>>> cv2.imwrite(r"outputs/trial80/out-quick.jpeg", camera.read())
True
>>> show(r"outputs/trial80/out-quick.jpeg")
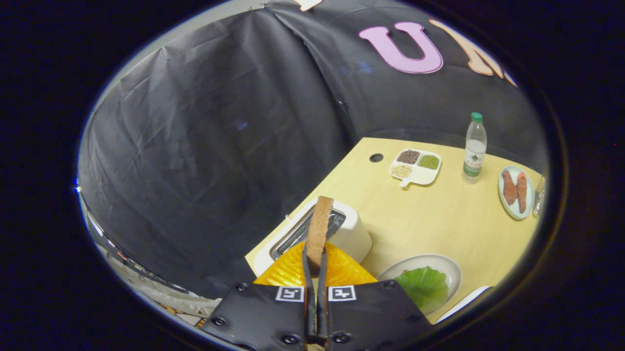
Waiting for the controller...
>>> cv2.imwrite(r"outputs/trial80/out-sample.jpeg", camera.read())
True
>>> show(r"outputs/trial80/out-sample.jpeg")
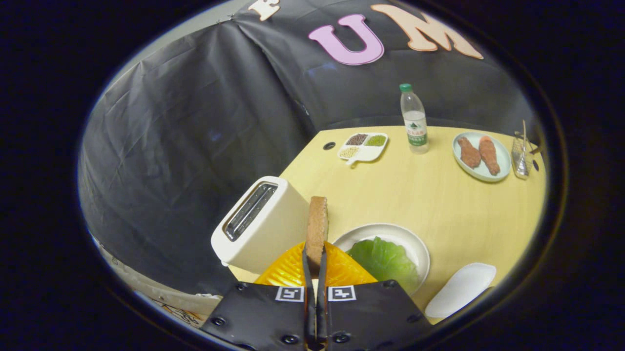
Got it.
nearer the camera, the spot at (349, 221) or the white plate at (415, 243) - the white plate at (415, 243)
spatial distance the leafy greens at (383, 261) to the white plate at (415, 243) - 6.9 cm
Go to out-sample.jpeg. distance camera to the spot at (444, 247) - 20.5 cm
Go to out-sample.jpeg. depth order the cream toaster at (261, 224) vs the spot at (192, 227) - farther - the spot at (192, 227)
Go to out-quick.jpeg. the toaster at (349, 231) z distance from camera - 23.3 cm
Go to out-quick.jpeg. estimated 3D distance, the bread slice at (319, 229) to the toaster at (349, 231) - 13.2 cm
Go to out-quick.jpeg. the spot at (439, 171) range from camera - 39.3 cm
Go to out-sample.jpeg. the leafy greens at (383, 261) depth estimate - 23.7 cm
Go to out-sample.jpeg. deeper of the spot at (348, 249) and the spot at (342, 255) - the spot at (348, 249)
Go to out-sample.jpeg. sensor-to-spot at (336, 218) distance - 38.4 cm
